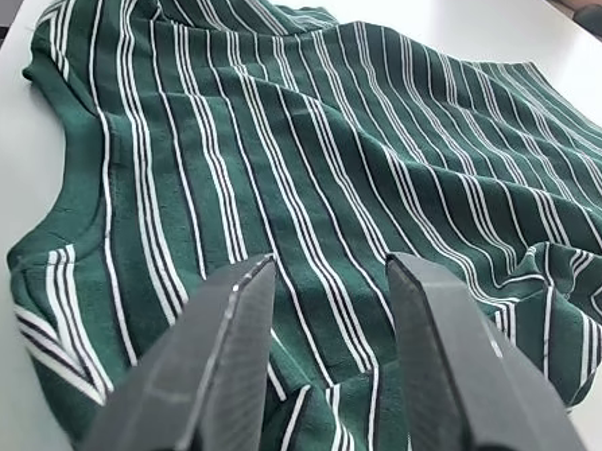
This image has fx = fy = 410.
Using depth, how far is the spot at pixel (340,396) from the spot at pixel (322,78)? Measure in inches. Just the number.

9.9

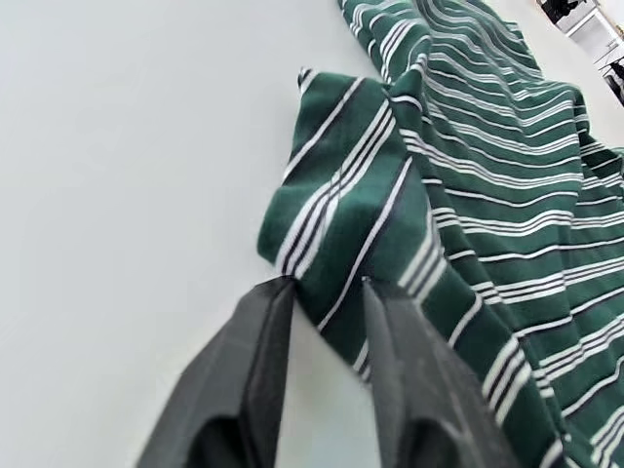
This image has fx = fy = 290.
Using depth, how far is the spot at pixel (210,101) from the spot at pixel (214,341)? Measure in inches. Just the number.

3.8

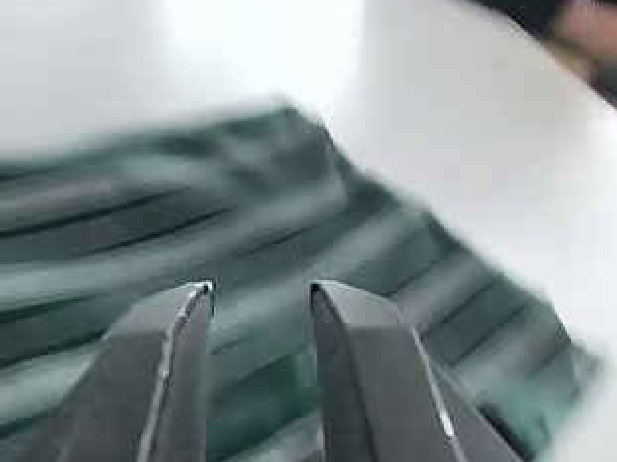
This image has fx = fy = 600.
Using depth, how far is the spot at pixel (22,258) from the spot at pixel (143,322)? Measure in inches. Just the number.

6.2

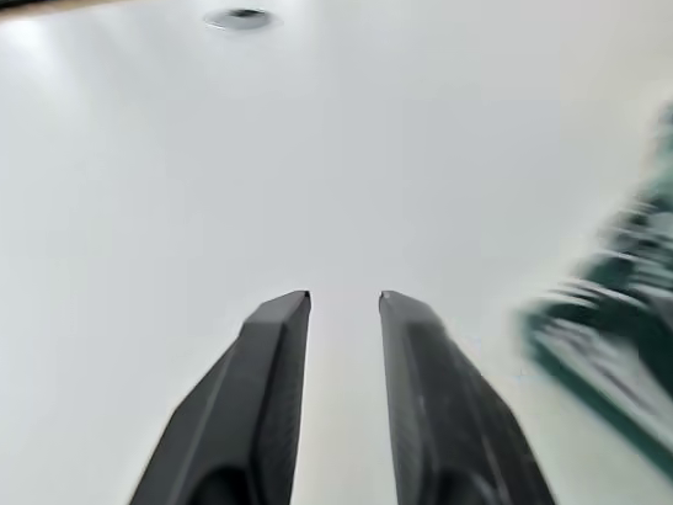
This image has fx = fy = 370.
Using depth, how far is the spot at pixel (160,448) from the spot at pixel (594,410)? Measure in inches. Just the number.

4.5

